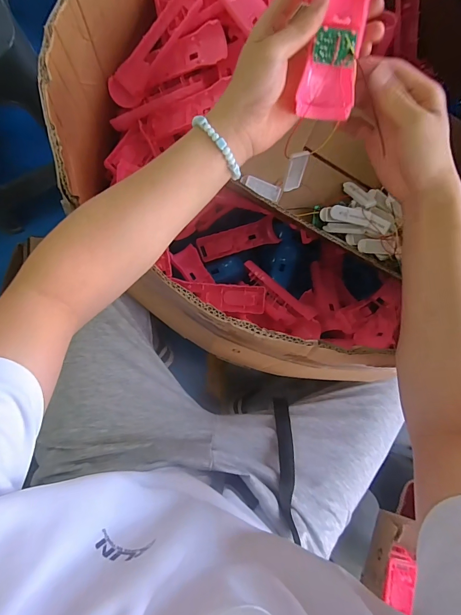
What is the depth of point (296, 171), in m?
0.40
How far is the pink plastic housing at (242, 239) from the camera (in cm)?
62.7
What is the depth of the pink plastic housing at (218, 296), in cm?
53.6
